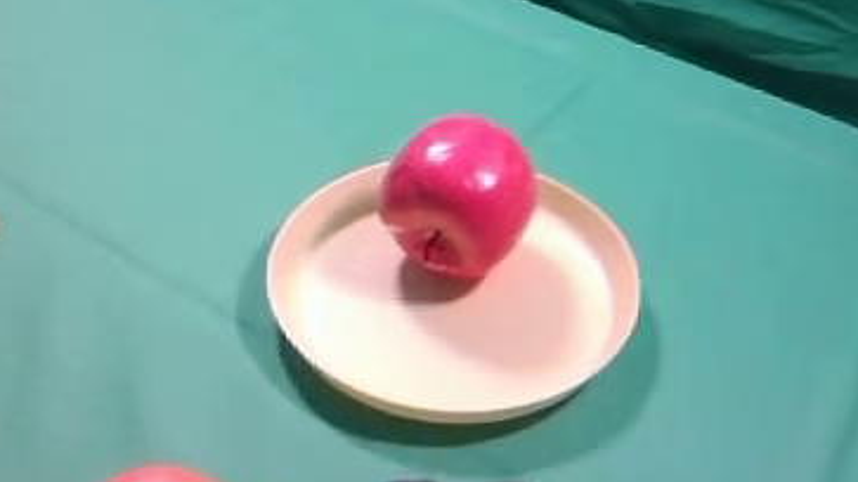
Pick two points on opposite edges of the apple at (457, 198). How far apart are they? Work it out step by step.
Physical size ~ 7.5 cm
Endpoints: (407, 257), (512, 135)
Size in pixels = sqrt((512 - 407)**2 + (257 - 135)**2) = 161 px
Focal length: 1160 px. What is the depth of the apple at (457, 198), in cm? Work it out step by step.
Distance = focal length * physical size / size in pixels = 1160 * 7.5 / 161 = 54.0 cm
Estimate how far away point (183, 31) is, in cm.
71.6
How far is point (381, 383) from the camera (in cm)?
51.3
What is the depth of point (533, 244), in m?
0.580
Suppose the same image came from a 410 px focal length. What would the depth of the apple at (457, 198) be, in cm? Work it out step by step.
Distance = focal length * physical size / size in pixels = 410 * 7.5 / 161 = 19.1 cm
